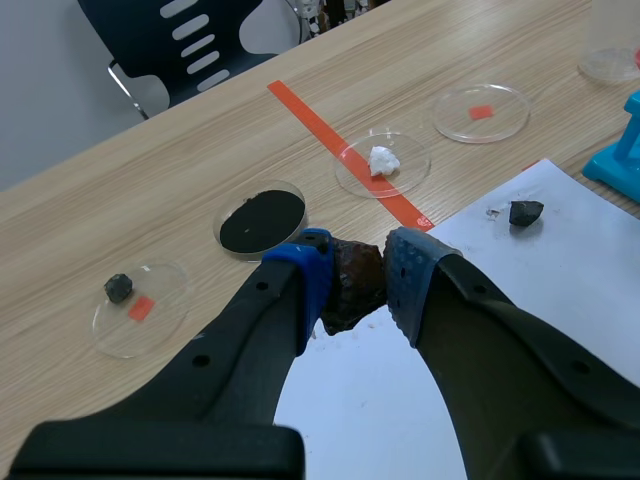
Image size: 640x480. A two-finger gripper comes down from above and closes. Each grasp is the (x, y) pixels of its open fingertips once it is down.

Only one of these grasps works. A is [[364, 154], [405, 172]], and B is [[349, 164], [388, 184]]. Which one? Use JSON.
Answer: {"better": "A", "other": "slips"}

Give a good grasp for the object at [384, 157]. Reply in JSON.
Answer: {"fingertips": [[357, 167], [410, 159]]}

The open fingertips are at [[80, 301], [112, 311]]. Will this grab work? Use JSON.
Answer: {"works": false, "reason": "slips"}

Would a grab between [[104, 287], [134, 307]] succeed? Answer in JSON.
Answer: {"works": true}

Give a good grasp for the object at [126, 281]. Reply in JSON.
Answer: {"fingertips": [[99, 289], [144, 302]]}

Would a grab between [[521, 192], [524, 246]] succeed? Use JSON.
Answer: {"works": true}

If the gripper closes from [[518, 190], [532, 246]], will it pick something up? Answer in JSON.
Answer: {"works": true}

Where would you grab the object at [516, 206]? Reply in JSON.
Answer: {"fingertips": [[493, 212], [554, 225]]}

